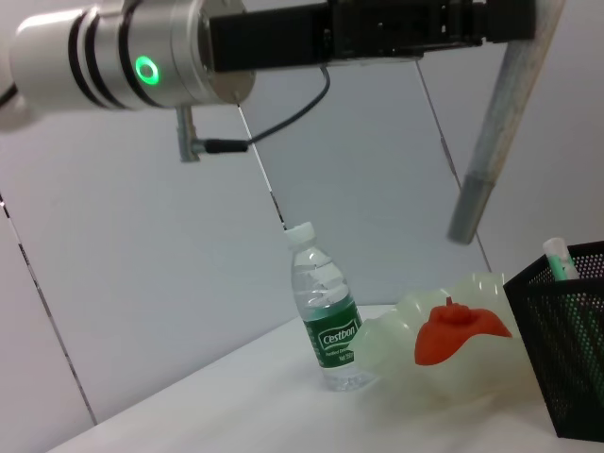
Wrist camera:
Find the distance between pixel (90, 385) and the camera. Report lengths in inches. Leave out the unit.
33.4
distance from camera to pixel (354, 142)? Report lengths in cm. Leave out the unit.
81.0
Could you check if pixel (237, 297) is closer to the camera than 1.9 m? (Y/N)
Y
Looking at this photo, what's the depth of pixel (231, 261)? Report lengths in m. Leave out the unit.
0.968
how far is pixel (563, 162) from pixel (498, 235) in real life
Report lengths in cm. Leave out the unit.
12.4
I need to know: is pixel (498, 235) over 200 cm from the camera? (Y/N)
N
